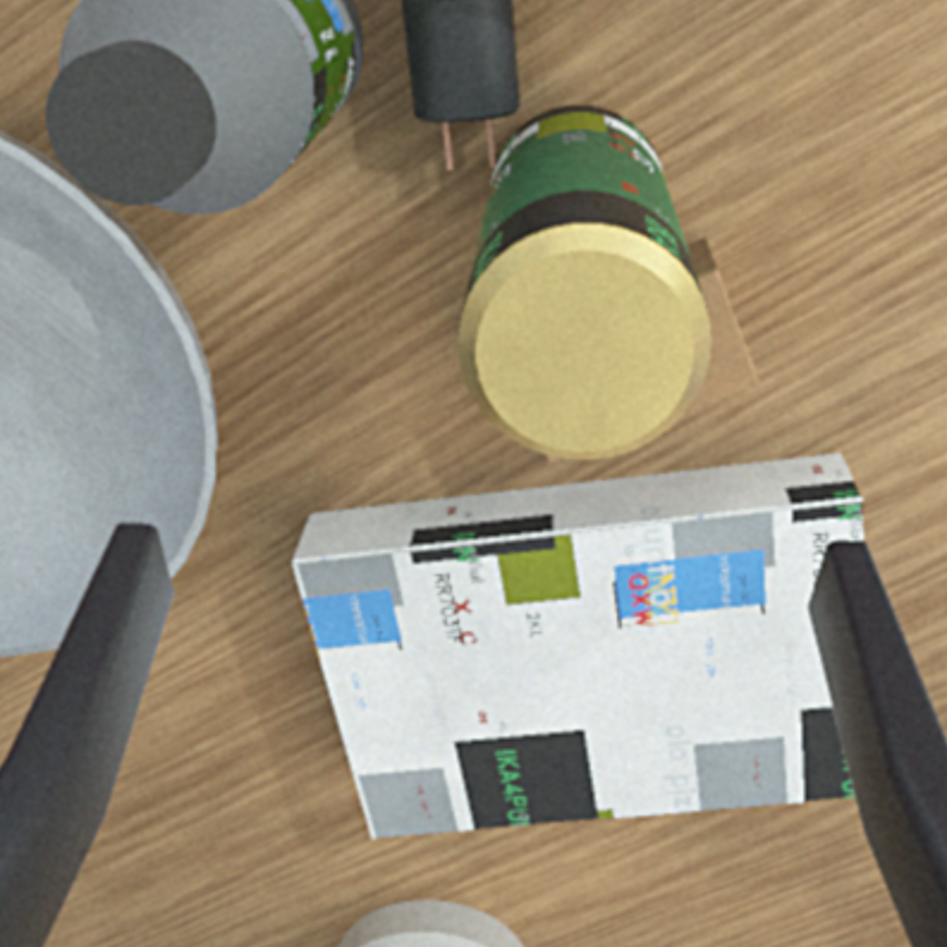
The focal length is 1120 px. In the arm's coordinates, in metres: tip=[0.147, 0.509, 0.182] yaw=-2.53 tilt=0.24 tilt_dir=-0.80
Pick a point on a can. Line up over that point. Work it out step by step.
Can: at (582, 292)
Where the gripper would land: (539, 104)
Gap right in the image ≈ 0.011 m
Gap up in the image ≈ -0.012 m
Image right, in the arm's axes = (cos(yaw), sin(yaw)) = (cos(-2.53), sin(-2.53)) = (-0.819, -0.574)
Image up, in the arm's axes = (-sin(yaw), cos(yaw)) = (0.574, -0.819)
Move = gap right · image right + gap up · image up = 0.011 · (-0.819, -0.574) + (-0.012) · (0.574, -0.819) = (-0.016, 0.004) m
Goal = tip + move = (0.147, 0.509) + (-0.016, 0.004) = (0.131, 0.513) m
Length of the move = √((-0.016)² + 0.004²) = 0.016 m
Already lined up (within 0.02 m)? 0.016 < 0.02, so yes
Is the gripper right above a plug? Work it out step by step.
Plug: at (462, 56)
Where the gripper would land: (539, 104)
Gap right in the image ≈ -0.022 m
Gap up in the image ≈ 0.016 m
Image right, in the arm's axes = (cos(yaw), sin(yaw)) = (cos(-2.53), sin(-2.53)) = (-0.819, -0.574)
Image up, in the arm's axes = (-sin(yaw), cos(yaw)) = (0.574, -0.819)
Move = gap right · image right + gap up · image up = -0.022 · (-0.819, -0.574) + 0.016 · (0.574, -0.819) = (0.027, 0.000) m
Goal = tip + move = (0.147, 0.509) + (0.027, 0.000) = (0.174, 0.509) m
Length of the move = √(0.027² + 0.000²) = 0.027 m
Lined up (within 0.02 m)? 0.027 ≥ 0.02, so no
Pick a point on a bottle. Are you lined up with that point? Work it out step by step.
Bottle: at (202, 75)
Where the gripper would land: (539, 104)
Gap right in the image ≈ -0.068 m
Gap up in the image ≈ 0.023 m
Image right, in the arm's axes = (cos(yaw), sin(yaw)) = (cos(-2.53), sin(-2.53)) = (-0.819, -0.574)
Image up, in the arm's axes = (-sin(yaw), cos(yaw)) = (0.574, -0.819)
Move = gap right · image right + gap up · image up = -0.068 · (-0.819, -0.574) + 0.023 · (0.574, -0.819) = (0.069, 0.020) m
Goal = tip + move = (0.147, 0.509) + (0.069, 0.020) = (0.216, 0.529) m
Length of the move = √(0.069² + 0.020²) = 0.072 m
Lined up (within 0.02 m)? 0.072 ≥ 0.02, so no
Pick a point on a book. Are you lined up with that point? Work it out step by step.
Book: at (582, 646)
Where the gripper would land: (539, 104)
Gap right in the image ≈ 0.022 m
Gap up in the image ≈ -0.177 m
Image right, in the arm's axes = (cos(yaw), sin(yaw)) = (cos(-2.53), sin(-2.53)) = (-0.819, -0.574)
Image up, in the arm's axes = (-sin(yaw), cos(yaw)) = (0.574, -0.819)
Move = gap right · image right + gap up · image up = 0.022 · (-0.819, -0.574) + (-0.177) · (0.574, -0.819) = (-0.120, 0.132) m
Goal = tip + move = (0.147, 0.509) + (-0.120, 0.132) = (0.027, 0.641) m
Length of the move = √((-0.120)² + 0.132²) = 0.178 m
Lined up (within 0.02 m)? 0.178 ≥ 0.02, so no
